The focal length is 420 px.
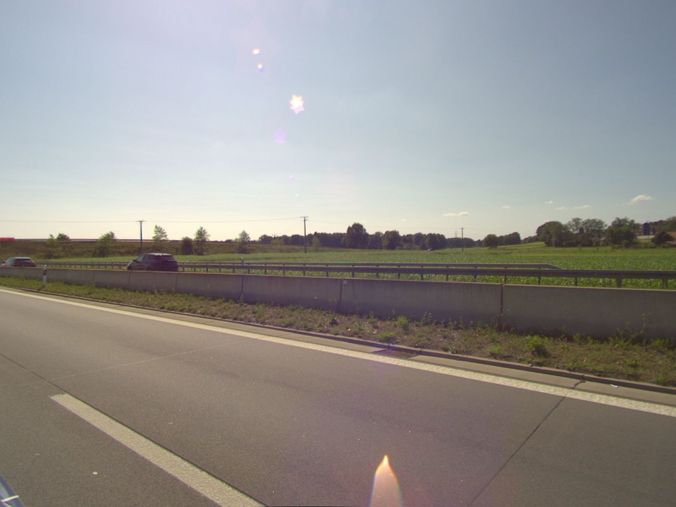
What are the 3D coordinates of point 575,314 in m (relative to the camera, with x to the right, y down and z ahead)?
(3.64, 0.91, 6.77)

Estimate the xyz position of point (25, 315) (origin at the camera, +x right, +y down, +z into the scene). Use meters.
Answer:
(-8.56, 1.65, 10.99)

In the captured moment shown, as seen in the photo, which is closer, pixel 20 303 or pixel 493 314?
pixel 493 314

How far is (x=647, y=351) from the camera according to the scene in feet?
18.9

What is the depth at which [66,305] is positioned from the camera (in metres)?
13.4

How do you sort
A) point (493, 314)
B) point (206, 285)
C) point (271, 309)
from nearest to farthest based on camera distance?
1. point (493, 314)
2. point (271, 309)
3. point (206, 285)

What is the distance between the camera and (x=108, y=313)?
11.3 m

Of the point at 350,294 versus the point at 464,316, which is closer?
the point at 464,316

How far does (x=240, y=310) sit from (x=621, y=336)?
782 centimetres

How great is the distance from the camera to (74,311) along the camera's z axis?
38.1 feet

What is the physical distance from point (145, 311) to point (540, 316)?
1029 cm

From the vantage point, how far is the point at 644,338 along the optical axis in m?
6.07

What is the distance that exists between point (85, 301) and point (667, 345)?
53.7 ft

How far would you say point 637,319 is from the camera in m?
6.29

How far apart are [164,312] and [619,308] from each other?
10286 millimetres

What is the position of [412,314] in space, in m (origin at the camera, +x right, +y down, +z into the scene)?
(1.44, 1.14, 8.33)

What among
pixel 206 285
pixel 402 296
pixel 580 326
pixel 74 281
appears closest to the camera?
pixel 580 326

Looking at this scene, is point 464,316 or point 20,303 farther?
point 20,303

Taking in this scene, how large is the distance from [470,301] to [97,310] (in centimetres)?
1038

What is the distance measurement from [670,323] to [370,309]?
4.80 m

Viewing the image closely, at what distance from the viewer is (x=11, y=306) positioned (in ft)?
42.8

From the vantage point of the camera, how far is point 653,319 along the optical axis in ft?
20.3

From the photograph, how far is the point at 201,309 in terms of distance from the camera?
11.2m
